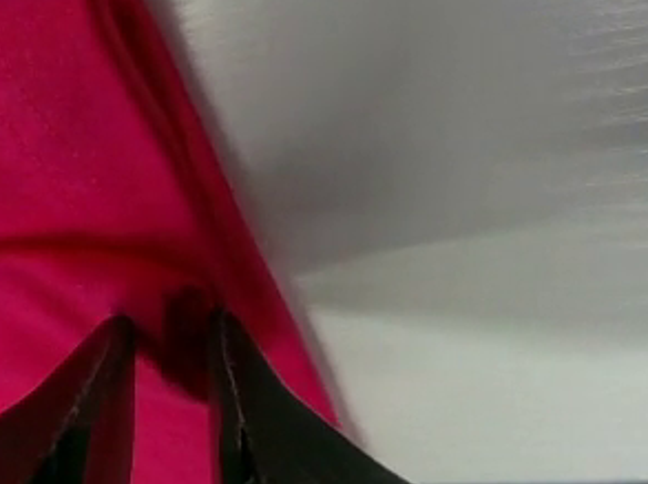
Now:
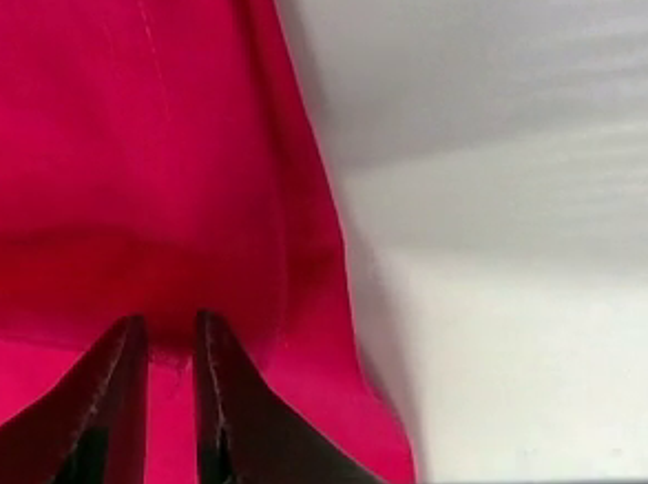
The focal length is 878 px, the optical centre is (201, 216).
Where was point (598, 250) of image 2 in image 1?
[553, 436]
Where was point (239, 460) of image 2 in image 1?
on the gripper
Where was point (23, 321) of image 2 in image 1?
hidden
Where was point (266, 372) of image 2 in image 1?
on the gripper
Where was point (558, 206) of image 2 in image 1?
[512, 401]
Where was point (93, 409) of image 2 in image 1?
on the gripper
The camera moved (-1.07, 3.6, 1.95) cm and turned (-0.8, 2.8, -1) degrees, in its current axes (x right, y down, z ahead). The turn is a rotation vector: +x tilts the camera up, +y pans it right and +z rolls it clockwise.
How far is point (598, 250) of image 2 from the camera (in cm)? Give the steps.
Match in image 1: (553, 436)
Lens distortion: small
With the camera's turn undone = (553, 436) rotated by (0.8, -2.8, 1) degrees = (499, 425)
Shift in y = 425 - 250 = 175 px
Pixels from centre = 425 - 216 = 209 px
Depth = (focal length × move down - pixels from centre × move ahead) / shift = (878 × 3.6 - 209 × 1.95) / 175 = (3160.8 - 407.55) / 175 = 2753.25 / 175 = 15.7 cm
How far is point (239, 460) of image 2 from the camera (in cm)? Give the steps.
Match in image 1: it moves with the camera, so can't triangulate
Depth ≈ 8.3 cm
